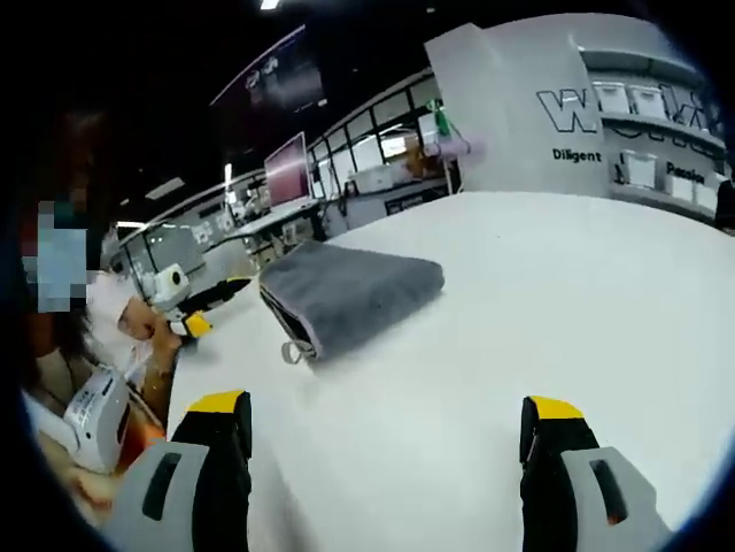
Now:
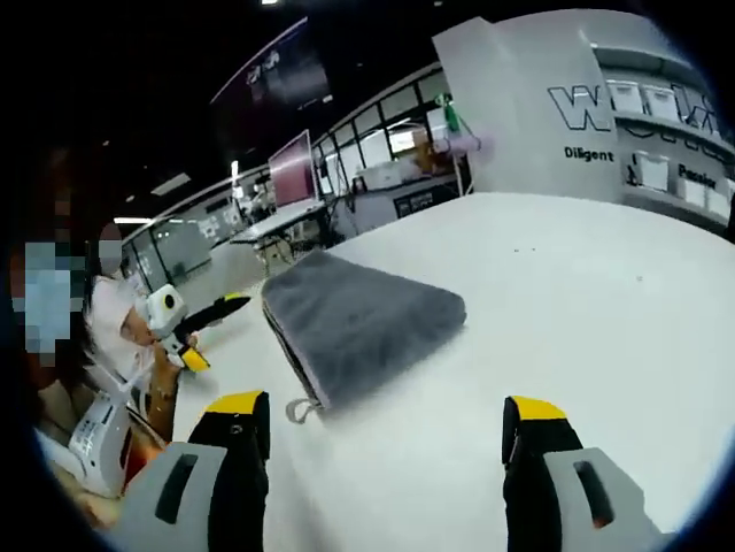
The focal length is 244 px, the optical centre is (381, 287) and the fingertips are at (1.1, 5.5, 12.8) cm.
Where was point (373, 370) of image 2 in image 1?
[362, 325]
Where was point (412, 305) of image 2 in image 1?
[397, 272]
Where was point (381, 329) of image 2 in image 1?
[369, 291]
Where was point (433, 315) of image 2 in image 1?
[415, 280]
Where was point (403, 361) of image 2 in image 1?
[389, 318]
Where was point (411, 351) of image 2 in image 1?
[396, 310]
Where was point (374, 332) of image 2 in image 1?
[363, 293]
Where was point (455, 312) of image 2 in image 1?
[434, 277]
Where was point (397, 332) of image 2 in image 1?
[384, 294]
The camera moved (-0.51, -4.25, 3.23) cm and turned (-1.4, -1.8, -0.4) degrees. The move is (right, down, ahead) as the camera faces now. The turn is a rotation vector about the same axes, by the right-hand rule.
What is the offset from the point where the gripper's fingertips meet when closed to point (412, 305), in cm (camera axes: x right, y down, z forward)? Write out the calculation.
Match in image 1: (397, 272)
Lens distortion: small
Corrected for the turn = (397, 272) rotated by (1.4, 1.8, 0.4) degrees = (405, 266)
Disparity in y = 266 − 305 = -39 px
Pixels from centre = 266 − 287 = -21 px
Depth = (focal length × move down − pixels from centre × move ahead) ÷ disparity = (244 × (-4.25) − (-21) × 3.23) ÷ (-39) = (-1037 − (-67.83)) ÷ (-39) = -969.17 ÷ (-39) = 24.9 cm
Right of the camera = (x − centre x) × depth ÷ focal length = (412 − 381) × 24.9 ÷ 244 = 3.2 cm
Down from the camera = (y − centre y) × depth ÷ focal length = (305 − 287) × 24.9 ÷ 244 = 1.8 cm
Offset = (right, down, depth) − fingertips = (3.2, 1.8, 24.9) − (1.1, 5.5, 12.8) = (2.1, -3.7, 12.1) cm
Between the fingers? no
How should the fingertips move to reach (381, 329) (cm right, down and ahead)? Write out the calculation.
Match in image 1: (369, 291)
Lens distortion: small
Corrected for the turn = (369, 291) rotated by (1.4, 1.8, 0.4) degrees = (377, 285)
Disparity in y = 285 − 329 = -44 px
Pixels from centre = 285 − 287 = -2 px
Depth = (focal length × move down − pixels from centre × move ahead) ÷ disparity = (244 × (-4.25) − (-2) × 3.23) ÷ (-44) = (-1037 − (-6.46)) ÷ (-44) = -1030.54 ÷ (-44) = 23.4 cm
Right of the camera = (x − centre x) × depth ÷ focal length = (381 − 381) × 23.4 ÷ 244 = 0.0 cm
Down from the camera = (y − centre y) × depth ÷ focal length = (329 − 287) × 23.4 ÷ 244 = 4.0 cm
Offset = (right, down, depth) − fingertips = (0.0, 4.0, 23.4) − (1.1, 5.5, 12.8) = (-1.1, -1.5, 10.6) cm
Between the fingers? no
